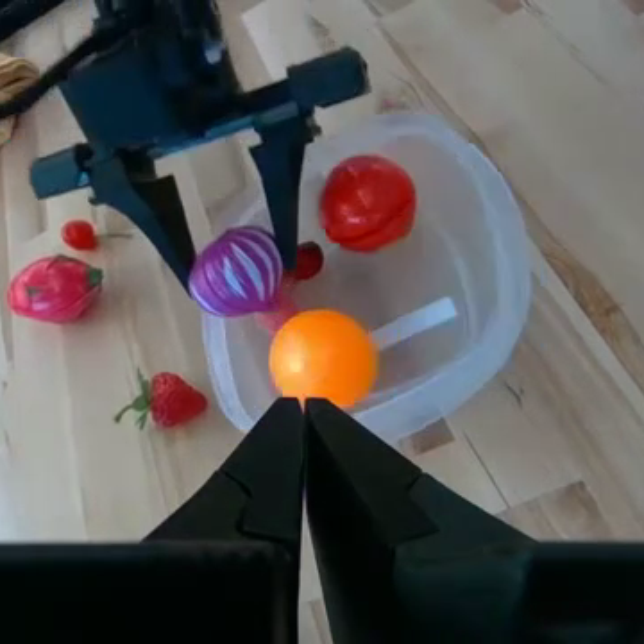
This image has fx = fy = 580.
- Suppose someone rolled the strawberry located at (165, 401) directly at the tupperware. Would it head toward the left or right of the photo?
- right
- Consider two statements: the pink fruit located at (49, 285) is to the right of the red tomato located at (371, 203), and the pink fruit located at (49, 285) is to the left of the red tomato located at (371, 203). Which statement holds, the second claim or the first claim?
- the second claim
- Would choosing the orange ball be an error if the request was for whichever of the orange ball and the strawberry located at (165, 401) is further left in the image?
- yes
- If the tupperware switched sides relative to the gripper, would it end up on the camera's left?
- yes
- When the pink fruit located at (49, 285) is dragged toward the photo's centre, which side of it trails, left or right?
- left
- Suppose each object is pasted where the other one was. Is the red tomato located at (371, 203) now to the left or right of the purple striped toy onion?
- left
